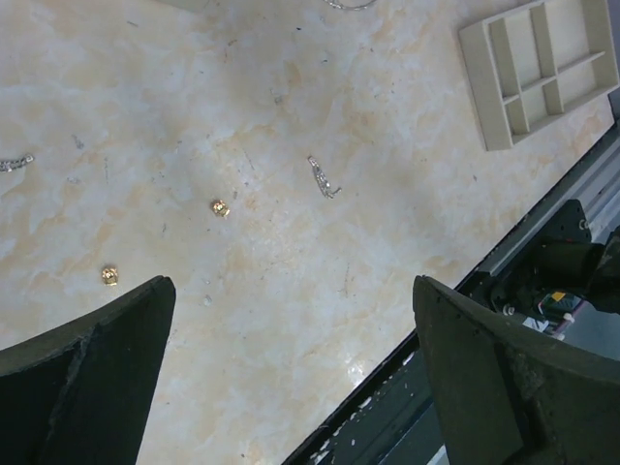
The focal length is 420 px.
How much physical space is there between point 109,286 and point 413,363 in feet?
1.00

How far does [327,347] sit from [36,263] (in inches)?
9.64

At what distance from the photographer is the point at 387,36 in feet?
1.29

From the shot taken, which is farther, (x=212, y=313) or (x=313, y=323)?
(x=313, y=323)

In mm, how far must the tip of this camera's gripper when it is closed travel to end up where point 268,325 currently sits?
214

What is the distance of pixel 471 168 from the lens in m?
0.46

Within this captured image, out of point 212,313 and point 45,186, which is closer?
point 45,186

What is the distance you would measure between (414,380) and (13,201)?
1.279 ft

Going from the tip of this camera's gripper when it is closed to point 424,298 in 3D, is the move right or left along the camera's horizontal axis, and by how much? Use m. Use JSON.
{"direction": "right", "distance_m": 0.044}

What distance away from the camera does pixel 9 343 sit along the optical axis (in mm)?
259

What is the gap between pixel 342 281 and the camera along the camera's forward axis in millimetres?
387

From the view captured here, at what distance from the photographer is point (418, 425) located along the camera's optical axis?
442 millimetres

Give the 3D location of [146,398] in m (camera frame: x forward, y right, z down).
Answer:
(0.120, -0.048, 0.049)

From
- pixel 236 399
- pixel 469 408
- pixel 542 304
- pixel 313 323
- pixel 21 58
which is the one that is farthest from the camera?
pixel 542 304

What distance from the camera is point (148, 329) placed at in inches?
4.73

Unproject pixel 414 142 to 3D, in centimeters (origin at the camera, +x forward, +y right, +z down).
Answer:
(41.8, 10.2, -8.9)

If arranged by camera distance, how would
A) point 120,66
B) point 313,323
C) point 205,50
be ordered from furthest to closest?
point 313,323 > point 205,50 > point 120,66

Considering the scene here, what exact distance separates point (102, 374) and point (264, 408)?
0.956 feet

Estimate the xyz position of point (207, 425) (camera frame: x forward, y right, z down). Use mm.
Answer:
(332, -83, 156)

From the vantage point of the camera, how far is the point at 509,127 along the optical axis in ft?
1.46

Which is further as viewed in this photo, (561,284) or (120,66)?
(561,284)

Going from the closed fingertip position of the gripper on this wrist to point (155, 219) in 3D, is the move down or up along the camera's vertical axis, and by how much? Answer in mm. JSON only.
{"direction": "up", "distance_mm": 29}

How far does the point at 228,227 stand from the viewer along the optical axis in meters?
0.33

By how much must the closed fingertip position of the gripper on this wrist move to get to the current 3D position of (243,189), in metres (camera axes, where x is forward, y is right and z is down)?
(0.184, -0.047, -0.054)

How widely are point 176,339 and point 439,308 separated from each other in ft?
0.80

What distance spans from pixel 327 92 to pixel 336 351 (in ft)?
0.77

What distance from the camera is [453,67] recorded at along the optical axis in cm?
43.8
